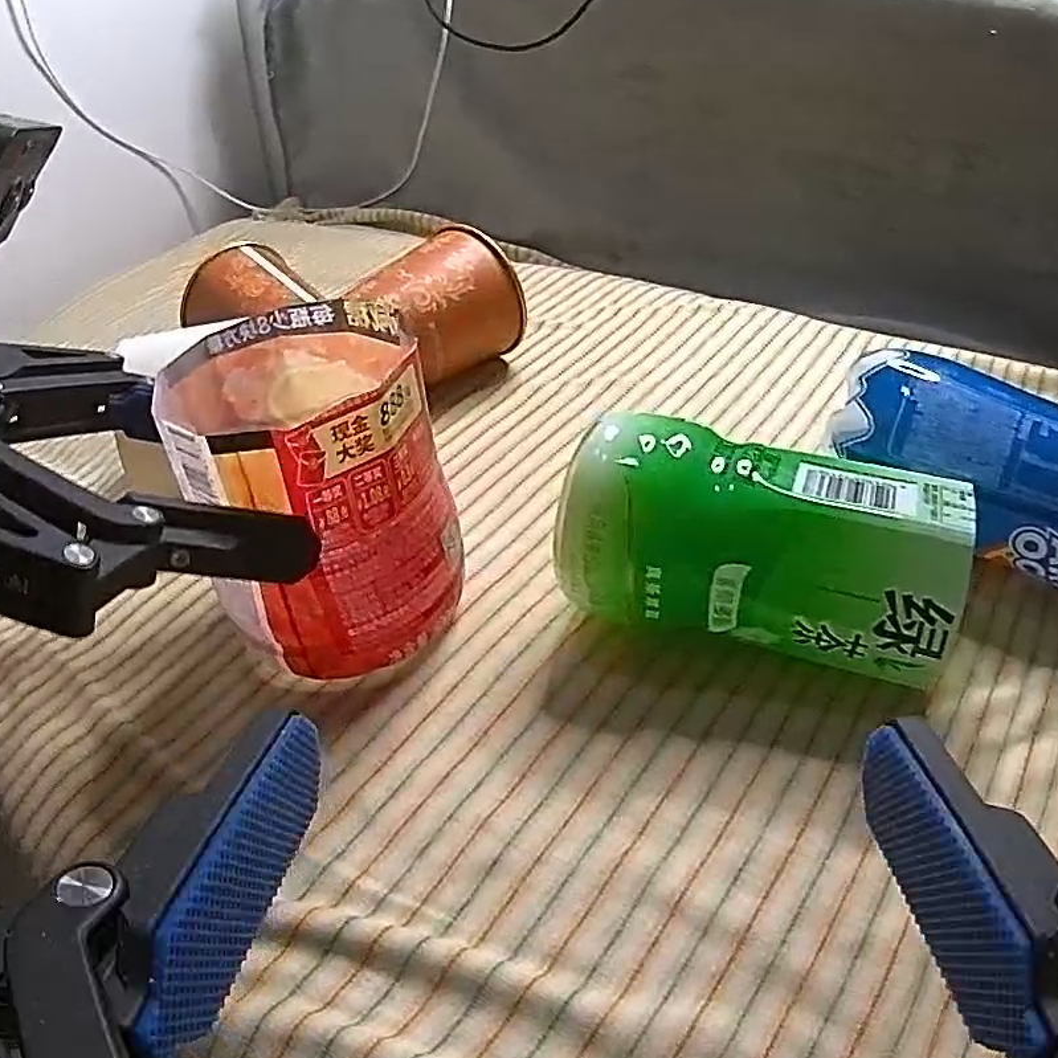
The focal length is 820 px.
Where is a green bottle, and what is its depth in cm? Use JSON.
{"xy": [833, 562], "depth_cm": 21.0}
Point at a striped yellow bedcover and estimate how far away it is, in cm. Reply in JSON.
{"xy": [591, 1016], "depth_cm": 16.0}
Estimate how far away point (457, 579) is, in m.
0.257
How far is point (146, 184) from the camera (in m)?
0.603
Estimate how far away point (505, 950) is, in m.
0.176
